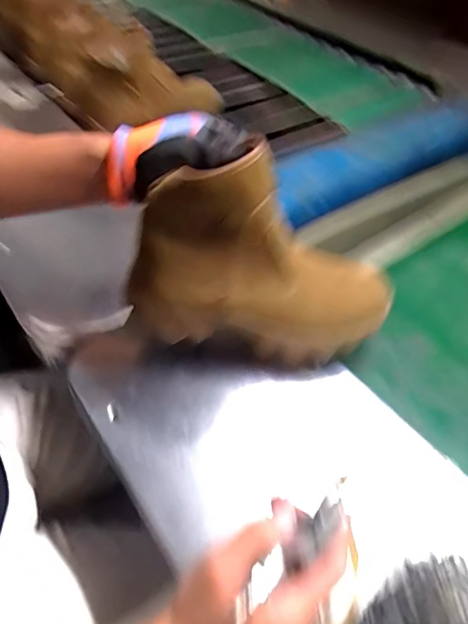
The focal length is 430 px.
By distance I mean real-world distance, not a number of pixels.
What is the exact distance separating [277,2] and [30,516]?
1.796 metres

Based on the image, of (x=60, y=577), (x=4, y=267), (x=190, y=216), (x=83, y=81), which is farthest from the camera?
(x=83, y=81)

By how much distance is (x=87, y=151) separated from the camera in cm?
38.6

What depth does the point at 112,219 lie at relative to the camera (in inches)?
21.48

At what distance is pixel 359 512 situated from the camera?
0.413 m

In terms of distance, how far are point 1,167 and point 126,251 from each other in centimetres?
17.2

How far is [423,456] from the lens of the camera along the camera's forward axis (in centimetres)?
40.2

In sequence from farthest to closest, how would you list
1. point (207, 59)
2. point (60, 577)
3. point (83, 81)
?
point (207, 59), point (83, 81), point (60, 577)

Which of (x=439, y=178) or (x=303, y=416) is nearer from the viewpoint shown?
(x=303, y=416)

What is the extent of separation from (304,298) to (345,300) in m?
0.053

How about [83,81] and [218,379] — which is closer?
[218,379]

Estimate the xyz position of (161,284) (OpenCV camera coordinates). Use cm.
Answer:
(-6.6, -2.5, 39.6)

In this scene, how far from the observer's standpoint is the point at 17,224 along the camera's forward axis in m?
0.563

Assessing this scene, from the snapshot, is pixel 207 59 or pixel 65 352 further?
pixel 207 59

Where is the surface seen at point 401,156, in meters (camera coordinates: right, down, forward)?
(0.400, -0.372, 1.024)

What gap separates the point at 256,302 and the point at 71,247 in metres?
0.295

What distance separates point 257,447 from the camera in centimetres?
45.1

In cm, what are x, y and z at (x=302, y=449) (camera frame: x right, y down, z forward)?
(7.1, 14.2, 44.5)

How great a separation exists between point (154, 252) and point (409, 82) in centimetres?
105.0

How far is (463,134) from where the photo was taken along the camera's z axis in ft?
3.130

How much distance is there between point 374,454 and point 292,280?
0.627 feet

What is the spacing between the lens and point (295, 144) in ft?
3.063

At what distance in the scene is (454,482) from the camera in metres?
0.385
